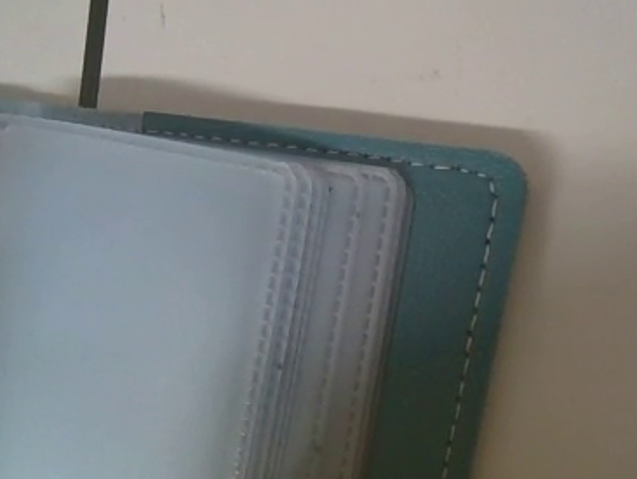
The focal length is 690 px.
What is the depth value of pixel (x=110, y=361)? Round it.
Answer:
10 cm
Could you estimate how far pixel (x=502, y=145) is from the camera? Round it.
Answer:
9 cm
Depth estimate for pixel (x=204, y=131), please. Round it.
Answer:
11 cm
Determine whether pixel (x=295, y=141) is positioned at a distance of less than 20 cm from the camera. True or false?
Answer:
true
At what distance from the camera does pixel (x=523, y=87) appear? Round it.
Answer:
9 cm
